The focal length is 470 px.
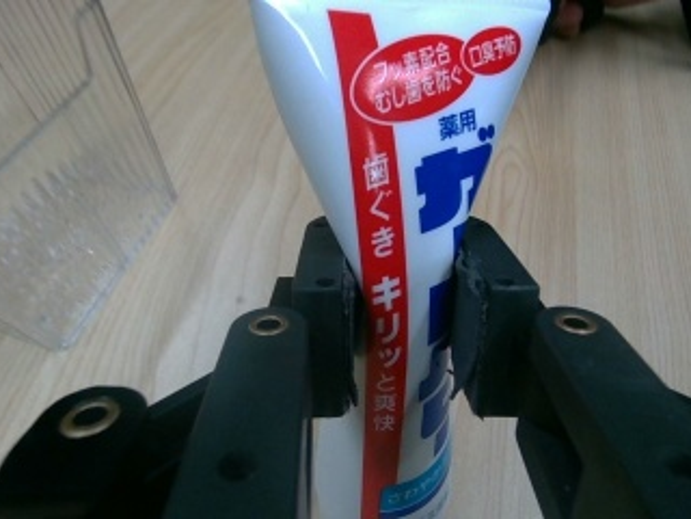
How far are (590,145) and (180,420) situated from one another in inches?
10.92

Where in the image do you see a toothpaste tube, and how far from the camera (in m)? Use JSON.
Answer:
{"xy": [402, 139], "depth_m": 0.079}

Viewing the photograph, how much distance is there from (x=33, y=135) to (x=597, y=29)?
1.182ft

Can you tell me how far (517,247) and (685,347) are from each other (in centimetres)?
8.4

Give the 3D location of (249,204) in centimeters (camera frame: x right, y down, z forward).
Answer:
(-5.1, -3.0, 25.4)

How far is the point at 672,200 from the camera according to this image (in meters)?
0.24

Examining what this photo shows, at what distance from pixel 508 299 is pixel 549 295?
0.15 m

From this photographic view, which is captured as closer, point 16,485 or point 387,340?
point 16,485

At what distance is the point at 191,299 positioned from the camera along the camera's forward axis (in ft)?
0.73

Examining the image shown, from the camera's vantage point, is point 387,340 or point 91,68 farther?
point 91,68

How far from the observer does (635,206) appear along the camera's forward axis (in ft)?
0.80

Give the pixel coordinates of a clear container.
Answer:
(24,184)

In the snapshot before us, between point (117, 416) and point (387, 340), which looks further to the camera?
point (387, 340)

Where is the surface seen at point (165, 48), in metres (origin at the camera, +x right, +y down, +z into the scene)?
(-0.128, -0.150, 0.337)

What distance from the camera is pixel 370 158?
79mm

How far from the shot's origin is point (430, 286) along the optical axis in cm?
9.1

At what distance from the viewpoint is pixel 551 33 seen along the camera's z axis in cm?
32.8

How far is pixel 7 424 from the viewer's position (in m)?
0.19

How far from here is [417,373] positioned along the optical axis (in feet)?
0.32
